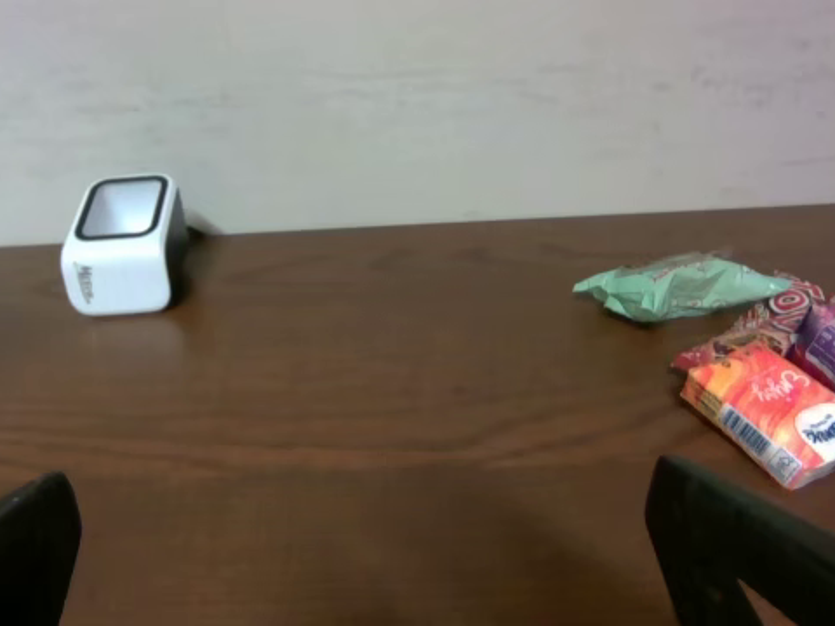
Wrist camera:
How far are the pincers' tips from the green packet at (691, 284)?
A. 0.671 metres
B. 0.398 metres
B
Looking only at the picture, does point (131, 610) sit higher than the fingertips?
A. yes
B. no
B
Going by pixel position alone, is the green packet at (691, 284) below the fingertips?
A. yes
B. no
B
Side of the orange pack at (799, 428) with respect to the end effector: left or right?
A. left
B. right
B
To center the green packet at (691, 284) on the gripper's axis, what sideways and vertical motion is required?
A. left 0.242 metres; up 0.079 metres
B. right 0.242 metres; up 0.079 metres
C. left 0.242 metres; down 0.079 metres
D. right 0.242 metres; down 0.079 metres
D
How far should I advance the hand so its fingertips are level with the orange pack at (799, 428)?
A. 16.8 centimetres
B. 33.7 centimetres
A
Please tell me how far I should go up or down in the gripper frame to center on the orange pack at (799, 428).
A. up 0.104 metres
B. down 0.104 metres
B
